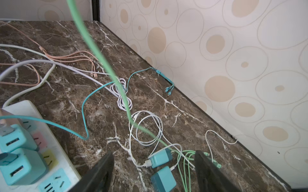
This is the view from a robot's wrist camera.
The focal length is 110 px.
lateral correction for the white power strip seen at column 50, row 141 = left
